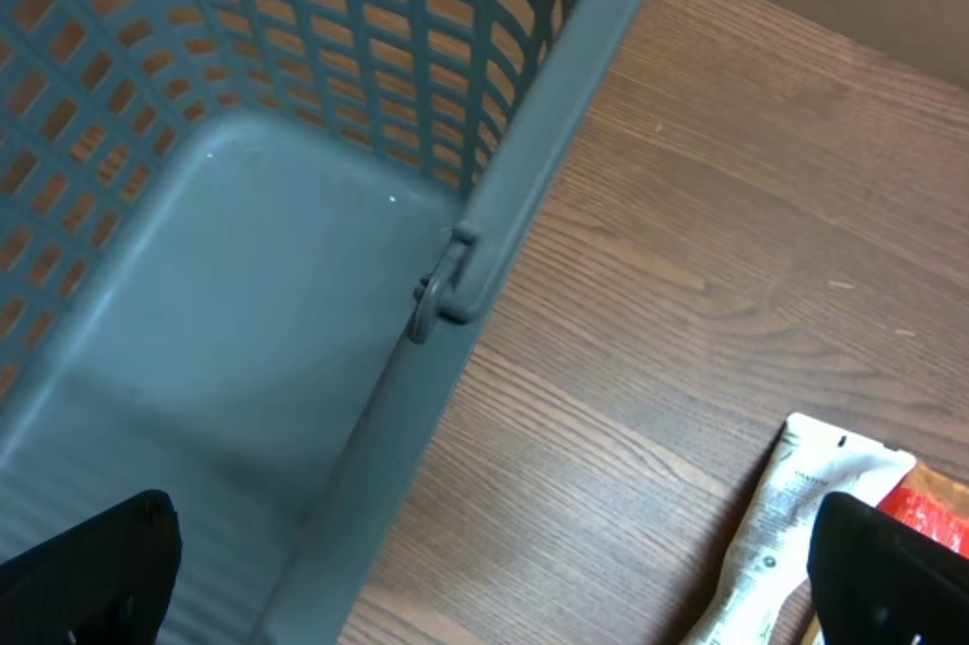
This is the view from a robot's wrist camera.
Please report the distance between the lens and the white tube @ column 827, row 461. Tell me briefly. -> 36.5 cm or so.
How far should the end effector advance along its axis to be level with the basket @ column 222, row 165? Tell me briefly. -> Close to 35.6 cm.
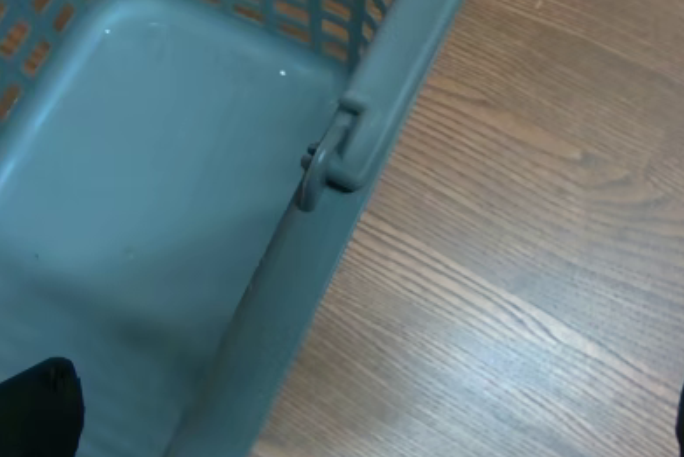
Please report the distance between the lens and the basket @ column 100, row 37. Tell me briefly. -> 41.8 cm or so.
